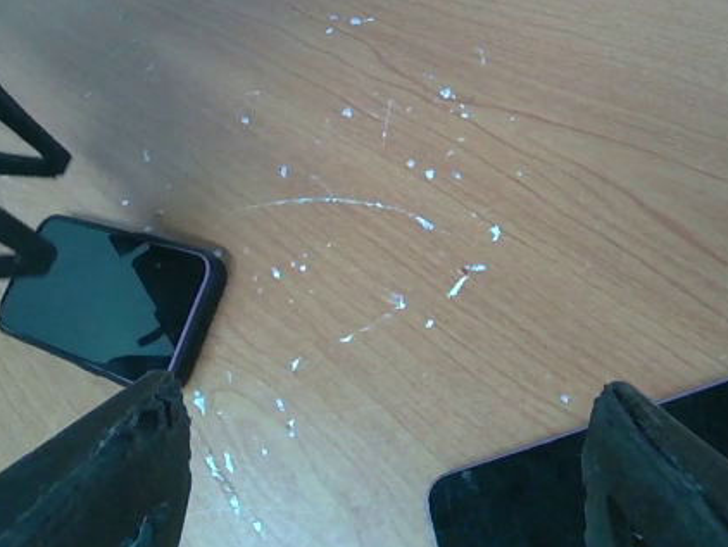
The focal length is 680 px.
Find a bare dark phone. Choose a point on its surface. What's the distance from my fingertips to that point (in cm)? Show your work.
Where the fingertips would meet: pixel (391, 404), depth ~ 9.6 cm
Bare dark phone: pixel (126, 302), depth ~ 35.9 cm
Forward = object depth - fingertip depth = 35.9 - 9.6 = 26.3 cm
Right of the fingertips ~ -13.7 cm
Down from the fingertips ~ 3.6 cm
Straight-line distance = sqrt(forward**2 + right**2 + down**2) = sqrt(26.3**2 + (-13.7)**2 + 3.6**2) = 29.9 cm
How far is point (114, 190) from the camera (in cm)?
41.4
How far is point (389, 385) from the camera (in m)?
0.29
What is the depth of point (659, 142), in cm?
28.2
